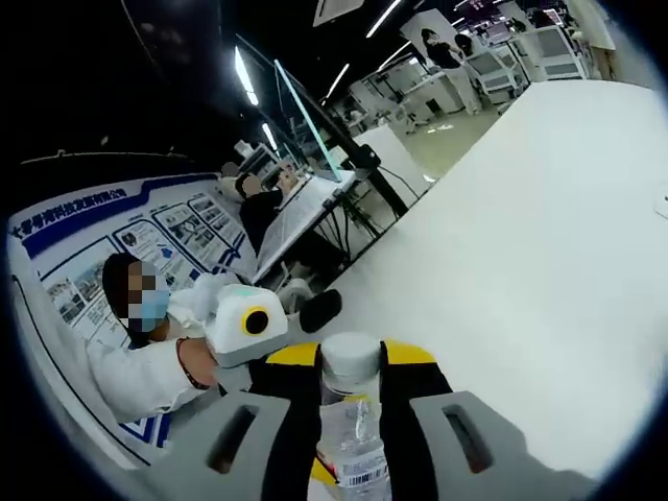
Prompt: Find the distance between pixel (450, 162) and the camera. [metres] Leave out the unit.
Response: 2.078

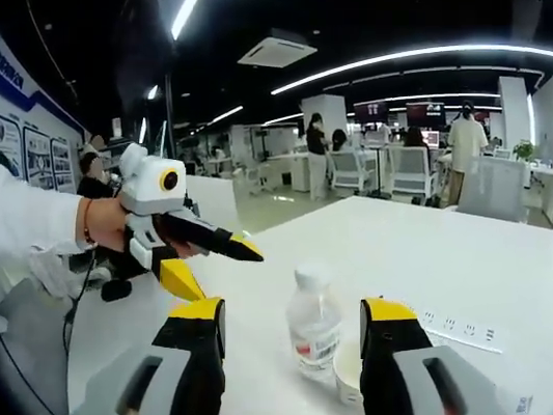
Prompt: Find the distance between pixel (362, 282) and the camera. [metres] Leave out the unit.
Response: 0.407

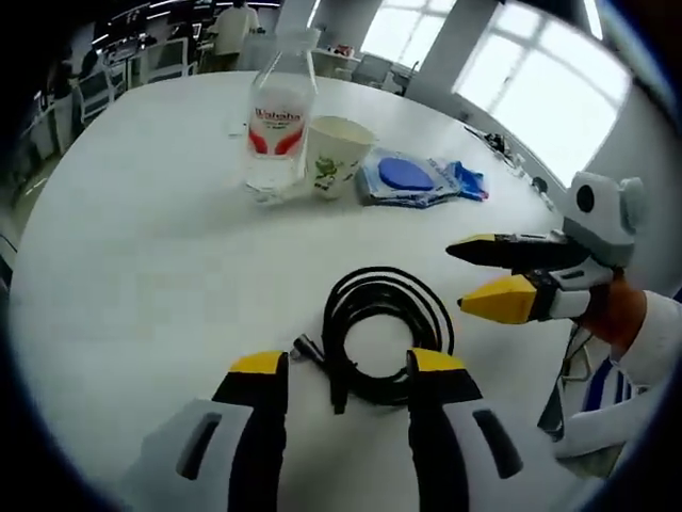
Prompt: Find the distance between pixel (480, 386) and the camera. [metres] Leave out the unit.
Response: 0.170

